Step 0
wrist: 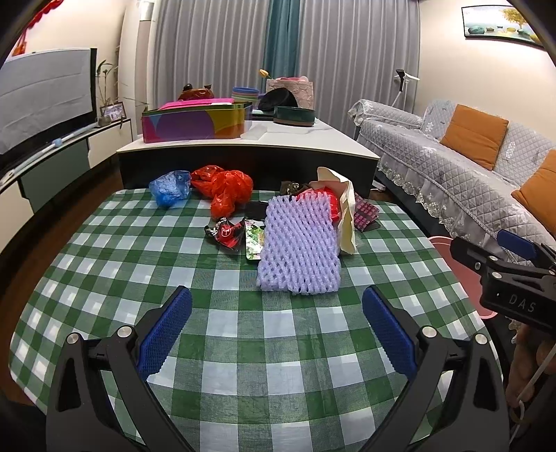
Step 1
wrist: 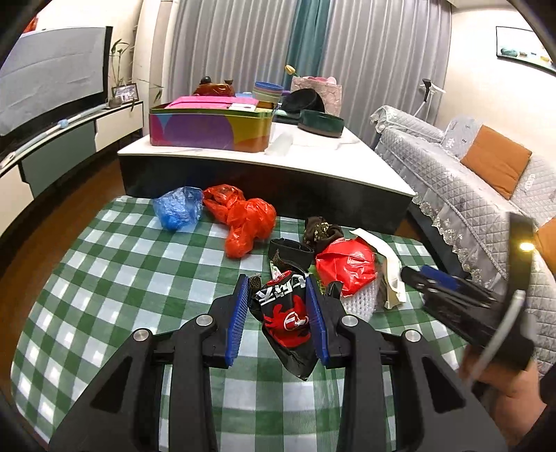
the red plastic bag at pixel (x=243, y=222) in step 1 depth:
29cm
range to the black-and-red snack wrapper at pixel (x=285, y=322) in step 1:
11cm
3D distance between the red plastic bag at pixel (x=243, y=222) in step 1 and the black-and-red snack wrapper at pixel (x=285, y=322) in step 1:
19cm
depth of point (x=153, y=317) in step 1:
20cm
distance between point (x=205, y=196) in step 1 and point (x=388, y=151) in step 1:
146cm
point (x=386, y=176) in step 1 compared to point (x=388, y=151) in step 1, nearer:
Point (x=386, y=176) in step 1
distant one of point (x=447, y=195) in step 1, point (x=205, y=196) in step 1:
Point (x=447, y=195) in step 1
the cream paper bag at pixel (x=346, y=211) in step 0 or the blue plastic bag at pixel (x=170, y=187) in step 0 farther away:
The blue plastic bag
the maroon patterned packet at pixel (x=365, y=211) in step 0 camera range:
36cm
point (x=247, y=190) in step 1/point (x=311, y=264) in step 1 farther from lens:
Point (x=247, y=190) in step 1
